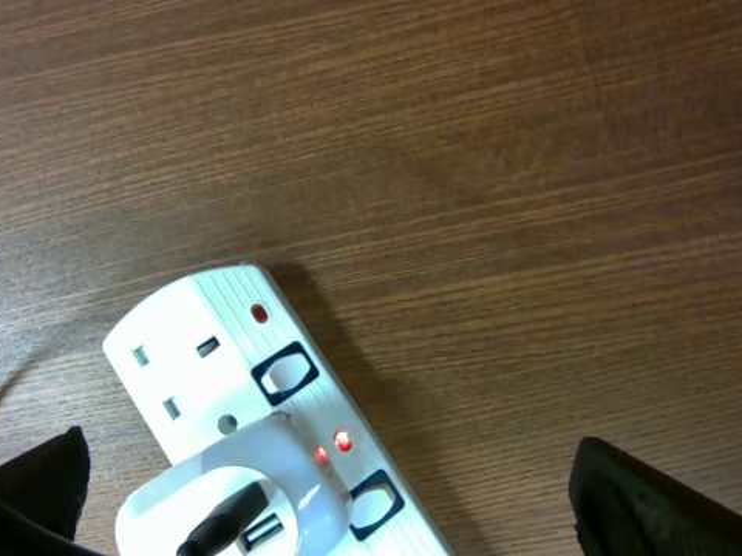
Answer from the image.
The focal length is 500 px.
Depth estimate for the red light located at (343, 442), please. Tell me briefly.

The range from the camera to the red light located at (343, 442) is 0.176m.

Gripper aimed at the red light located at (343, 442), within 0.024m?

Nope.

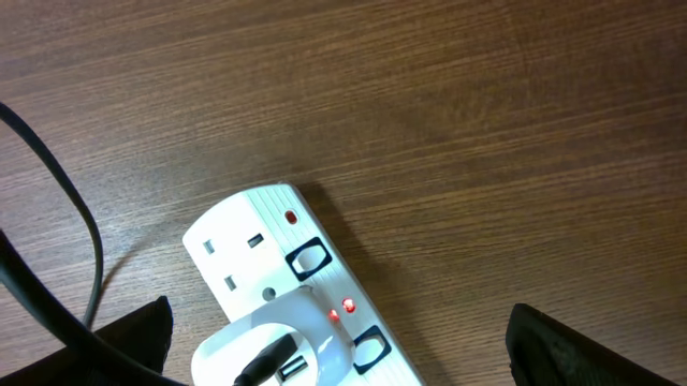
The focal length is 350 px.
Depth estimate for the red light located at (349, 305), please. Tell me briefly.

The range from the camera to the red light located at (349, 305) is 0.176m.

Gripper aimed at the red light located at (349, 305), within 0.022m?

Nope.

